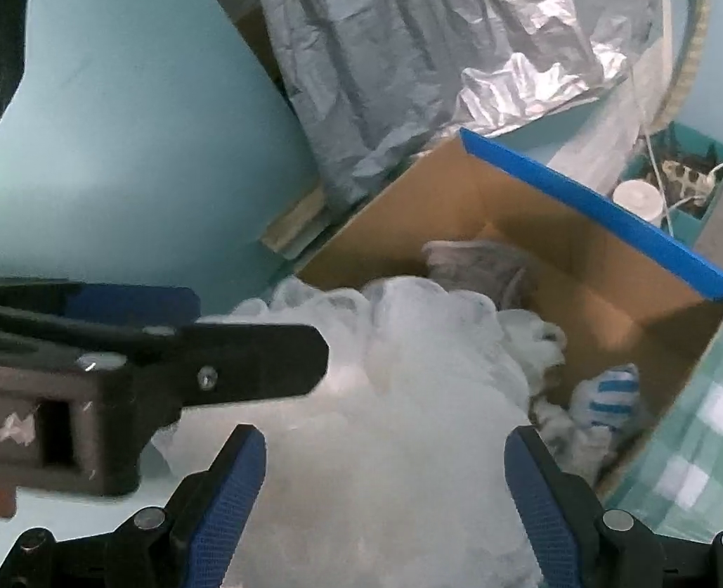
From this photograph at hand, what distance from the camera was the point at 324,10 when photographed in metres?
0.319

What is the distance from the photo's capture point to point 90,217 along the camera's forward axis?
31.8 centimetres

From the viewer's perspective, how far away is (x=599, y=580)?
5.5 cm

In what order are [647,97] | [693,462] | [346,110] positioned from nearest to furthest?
1. [693,462]
2. [346,110]
3. [647,97]

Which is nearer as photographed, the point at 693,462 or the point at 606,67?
the point at 693,462

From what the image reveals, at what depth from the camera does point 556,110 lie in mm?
427

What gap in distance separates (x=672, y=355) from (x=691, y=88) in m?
1.077

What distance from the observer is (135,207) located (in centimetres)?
34.0

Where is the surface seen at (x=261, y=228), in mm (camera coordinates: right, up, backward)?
(-103, 67, -433)

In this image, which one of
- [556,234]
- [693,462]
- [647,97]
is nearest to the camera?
[693,462]

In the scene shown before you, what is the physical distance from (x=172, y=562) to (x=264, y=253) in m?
0.402

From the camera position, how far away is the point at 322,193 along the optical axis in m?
0.433

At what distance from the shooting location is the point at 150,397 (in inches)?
2.42

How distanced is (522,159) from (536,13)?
25.2 cm

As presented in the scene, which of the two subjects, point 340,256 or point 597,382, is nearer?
point 597,382

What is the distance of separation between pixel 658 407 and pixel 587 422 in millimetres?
70

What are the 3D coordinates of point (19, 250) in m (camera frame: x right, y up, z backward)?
(-0.294, 0.043, -0.285)

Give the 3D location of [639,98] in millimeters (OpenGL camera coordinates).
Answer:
(684, 506, -842)

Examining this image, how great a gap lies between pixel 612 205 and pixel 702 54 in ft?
3.394

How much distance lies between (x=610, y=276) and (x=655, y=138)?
103.8 centimetres

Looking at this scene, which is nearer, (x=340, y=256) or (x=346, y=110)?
(x=340, y=256)

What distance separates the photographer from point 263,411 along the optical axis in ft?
0.537

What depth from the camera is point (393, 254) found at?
1.075 ft
